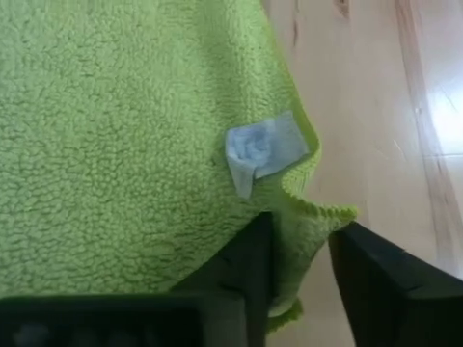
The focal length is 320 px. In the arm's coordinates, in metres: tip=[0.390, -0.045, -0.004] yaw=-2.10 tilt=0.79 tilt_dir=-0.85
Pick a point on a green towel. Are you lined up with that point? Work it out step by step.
Green towel: pixel (118, 82)
Going straight down, the gripper lands at: (309, 227)
Gap right in the image ≈ -0.074 m
Gap up in the image ≈ 0.057 m
Image right, in the arm's axes = (cos(yaw), sin(yaw)) = (cos(-2.10), sin(-2.10)) = (-0.505, -0.863)
Image up, in the arm's axes = (-sin(yaw), cos(yaw)) = (0.863, -0.505)
Move = gap right × image right + gap up × image up = -0.074 × (-0.505, -0.863) + 0.057 × (0.863, -0.505) = (0.087, 0.035) m
Goal = tip + move = (0.390, -0.045) + (0.087, 0.035) = (0.477, -0.010) m
Distance to move = √(0.087² + 0.035²) = 0.094 m
Lined up (within 0.02 m)? 0.094 ≥ 0.02, so no
